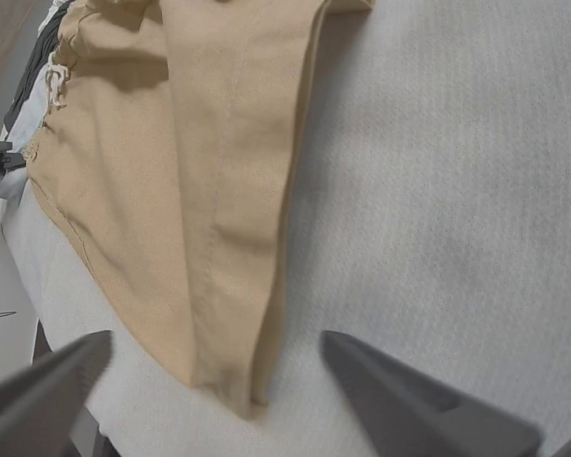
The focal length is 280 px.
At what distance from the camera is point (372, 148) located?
0.307ft

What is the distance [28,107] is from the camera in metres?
0.346

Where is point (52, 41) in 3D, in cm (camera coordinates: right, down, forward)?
(-40.8, -33.8, 33.0)

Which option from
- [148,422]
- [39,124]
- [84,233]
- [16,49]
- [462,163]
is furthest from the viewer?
[16,49]

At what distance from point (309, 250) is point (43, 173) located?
0.326m

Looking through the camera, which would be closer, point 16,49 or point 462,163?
point 462,163

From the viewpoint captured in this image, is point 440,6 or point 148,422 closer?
point 440,6

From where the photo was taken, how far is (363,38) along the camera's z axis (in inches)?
3.88

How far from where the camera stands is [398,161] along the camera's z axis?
8.9 cm

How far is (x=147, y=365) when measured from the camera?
13.0 centimetres

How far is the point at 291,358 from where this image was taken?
0.097 meters

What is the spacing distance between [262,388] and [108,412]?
125mm

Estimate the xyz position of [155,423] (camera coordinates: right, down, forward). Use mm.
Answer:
(-60, 103, 122)

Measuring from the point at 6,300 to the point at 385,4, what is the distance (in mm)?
1383

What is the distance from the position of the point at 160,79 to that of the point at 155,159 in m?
0.062

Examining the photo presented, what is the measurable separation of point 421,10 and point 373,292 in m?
0.102

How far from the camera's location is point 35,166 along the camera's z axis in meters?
0.268

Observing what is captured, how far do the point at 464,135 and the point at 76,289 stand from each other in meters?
0.253

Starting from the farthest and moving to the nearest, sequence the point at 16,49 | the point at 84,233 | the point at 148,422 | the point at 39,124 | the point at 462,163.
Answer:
1. the point at 16,49
2. the point at 39,124
3. the point at 84,233
4. the point at 148,422
5. the point at 462,163

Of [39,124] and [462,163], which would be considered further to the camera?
[39,124]

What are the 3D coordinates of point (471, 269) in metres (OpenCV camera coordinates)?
(0.052, 0.012, 0.075)

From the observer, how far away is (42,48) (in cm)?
34.0

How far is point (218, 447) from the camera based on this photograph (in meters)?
0.103
